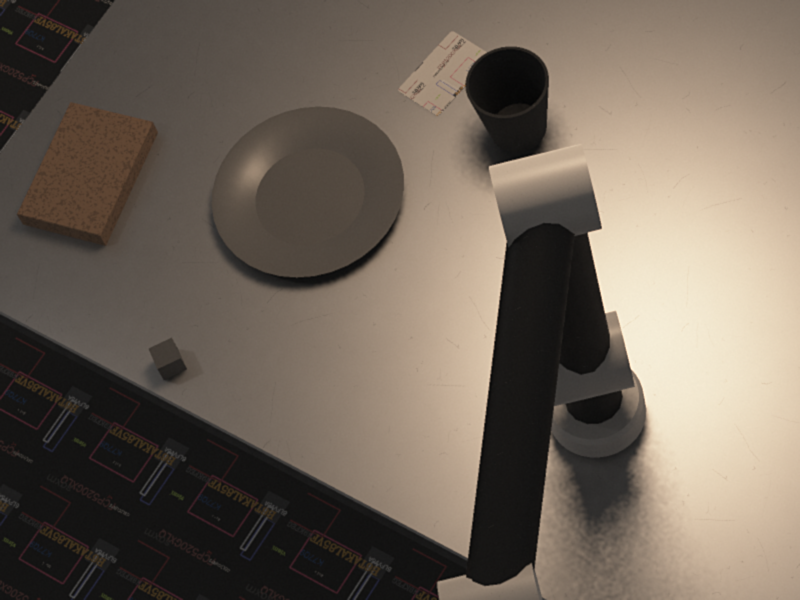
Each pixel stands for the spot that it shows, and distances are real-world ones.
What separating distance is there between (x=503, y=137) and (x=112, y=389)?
3.591 ft

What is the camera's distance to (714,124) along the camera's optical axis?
8.109 ft

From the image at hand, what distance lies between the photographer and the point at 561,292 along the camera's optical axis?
77.95 inches

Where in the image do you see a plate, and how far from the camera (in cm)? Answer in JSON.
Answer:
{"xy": [307, 191], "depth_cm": 251.0}

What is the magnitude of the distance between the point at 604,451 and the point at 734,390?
134 millimetres

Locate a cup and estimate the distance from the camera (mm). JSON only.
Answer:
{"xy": [510, 96], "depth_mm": 2507}

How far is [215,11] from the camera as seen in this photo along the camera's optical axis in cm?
263.5

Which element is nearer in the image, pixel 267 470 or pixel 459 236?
pixel 459 236

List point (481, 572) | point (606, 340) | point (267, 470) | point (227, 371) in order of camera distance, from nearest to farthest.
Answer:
point (481, 572) → point (606, 340) → point (227, 371) → point (267, 470)

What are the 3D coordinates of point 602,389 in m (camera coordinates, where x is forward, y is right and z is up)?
(2.230, 0.177, -0.078)

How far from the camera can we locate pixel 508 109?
2.515 m

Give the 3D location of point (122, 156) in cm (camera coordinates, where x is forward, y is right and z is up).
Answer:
(254.4, -27.7, 14.3)

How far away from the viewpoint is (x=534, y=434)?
6.446 ft

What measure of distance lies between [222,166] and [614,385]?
1.684 ft

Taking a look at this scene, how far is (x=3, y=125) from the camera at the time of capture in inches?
143.14

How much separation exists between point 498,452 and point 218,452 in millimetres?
1409

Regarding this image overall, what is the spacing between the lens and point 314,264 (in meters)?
2.460

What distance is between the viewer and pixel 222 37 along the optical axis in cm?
261.8

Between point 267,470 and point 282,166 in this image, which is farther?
point 267,470
